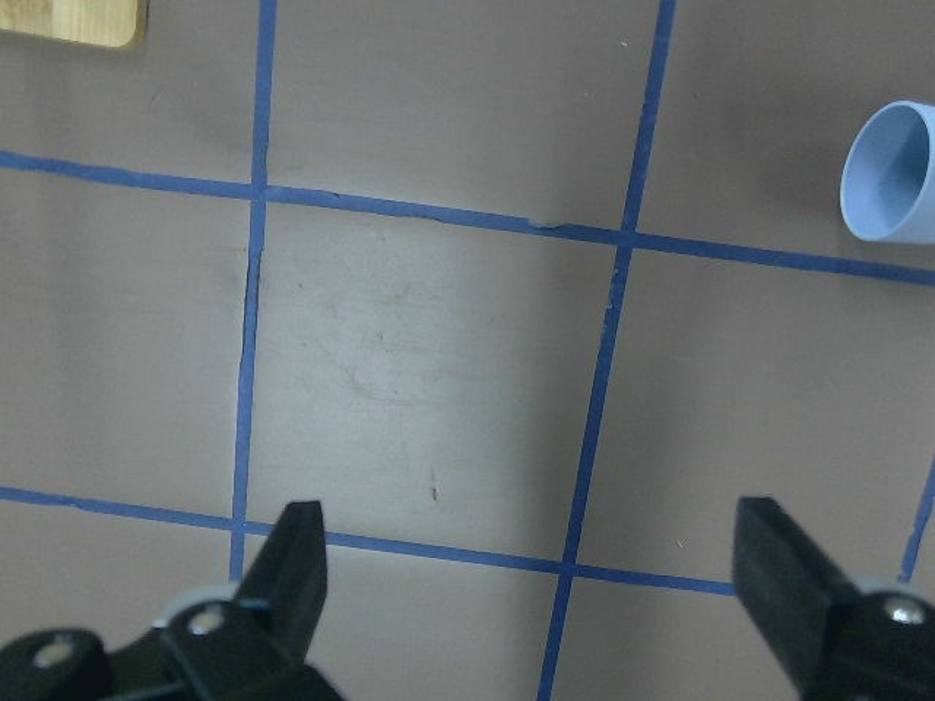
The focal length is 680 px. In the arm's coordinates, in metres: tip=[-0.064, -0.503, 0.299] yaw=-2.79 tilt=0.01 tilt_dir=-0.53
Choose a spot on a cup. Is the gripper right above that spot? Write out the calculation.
Cup: pixel (887, 183)
Spot straight below the gripper: (510, 317)
Offset right in the image ≈ 0.231 m
Offset up in the image ≈ 0.083 m
Image right, in the arm's axes = (cos(yaw), sin(yaw)) = (cos(-2.79), sin(-2.79)) = (-0.939, -0.344)
Image up, in the arm's axes = (-sin(yaw), cos(yaw)) = (0.344, -0.939)
Move = offset right · image right + offset up · image up = 0.231 · (-0.939, -0.344) + 0.083 · (0.344, -0.939) = (-0.188, -0.157) m
Target = tip + move = (-0.064, -0.503) + (-0.188, -0.157) = (-0.252, -0.660) m
Distance to move = √((-0.188)² + (-0.157)²) = 0.245 m
Lined up (within 0.02 m)? 0.245 ≥ 0.02, so no
